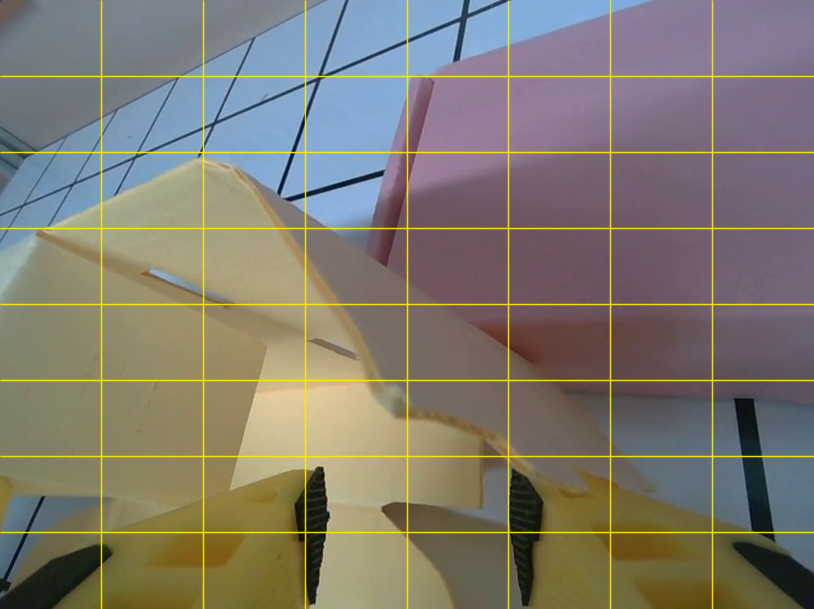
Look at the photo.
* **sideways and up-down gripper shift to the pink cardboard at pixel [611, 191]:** 46 mm right, 45 mm up.
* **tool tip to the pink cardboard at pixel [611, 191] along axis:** 51 mm.
